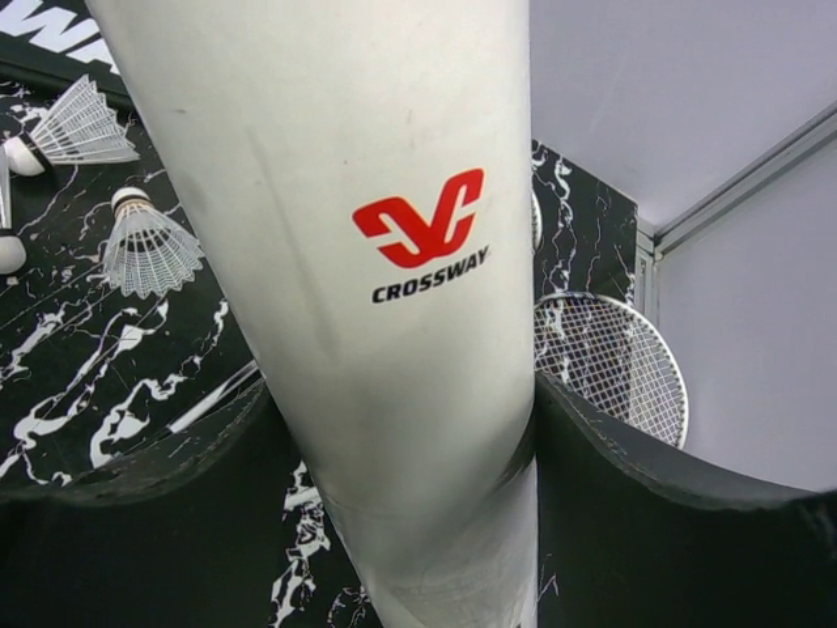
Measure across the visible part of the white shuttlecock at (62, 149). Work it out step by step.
True span ~ 7.5 cm
Endpoints: (25, 174), (115, 114)
Span in pixels = sqrt((115 - 25)**2 + (174 - 114)**2) = 108 px
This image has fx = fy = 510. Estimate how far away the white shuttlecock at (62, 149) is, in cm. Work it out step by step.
Depth = focal length * true span / span in pixels = 510 * 7.5 / 108 = 35.4 cm
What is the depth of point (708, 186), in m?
0.637
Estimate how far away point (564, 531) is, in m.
0.108
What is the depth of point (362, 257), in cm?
8.2
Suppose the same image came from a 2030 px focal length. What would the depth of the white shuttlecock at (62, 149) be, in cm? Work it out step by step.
Depth = focal length * true span / span in pixels = 2030 * 7.5 / 108 = 141.0 cm
